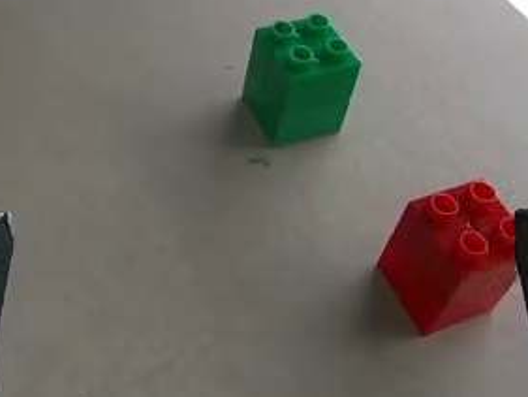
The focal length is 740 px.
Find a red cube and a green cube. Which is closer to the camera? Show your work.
Red cube: pixel (446, 262), depth ≈ 22.1 cm
Green cube: pixel (303, 66), depth ≈ 26.6 cm
Comparison: 22.1 < 26.6
Closer to the camera: red cube
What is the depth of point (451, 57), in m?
0.334
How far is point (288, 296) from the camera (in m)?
0.244
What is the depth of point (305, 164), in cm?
28.3
